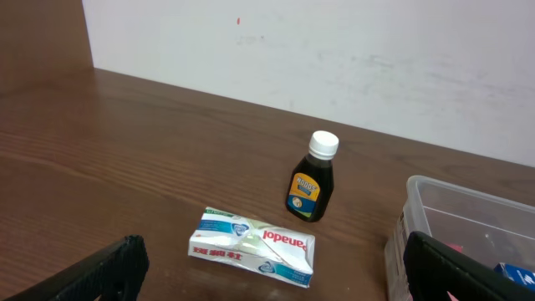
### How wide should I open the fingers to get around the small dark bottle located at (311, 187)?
Roughly 46 millimeters

